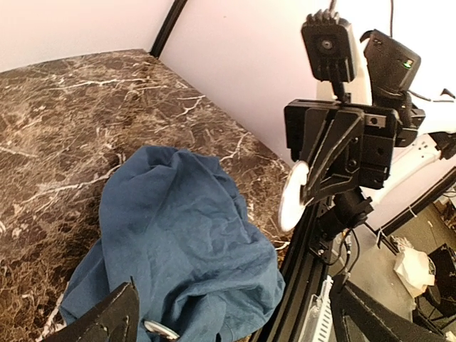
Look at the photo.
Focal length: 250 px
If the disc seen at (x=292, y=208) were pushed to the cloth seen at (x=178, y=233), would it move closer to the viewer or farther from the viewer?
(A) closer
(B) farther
(B) farther

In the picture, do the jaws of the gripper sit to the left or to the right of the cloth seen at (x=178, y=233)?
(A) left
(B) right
(B) right

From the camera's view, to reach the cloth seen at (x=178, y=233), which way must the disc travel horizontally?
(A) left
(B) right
(A) left

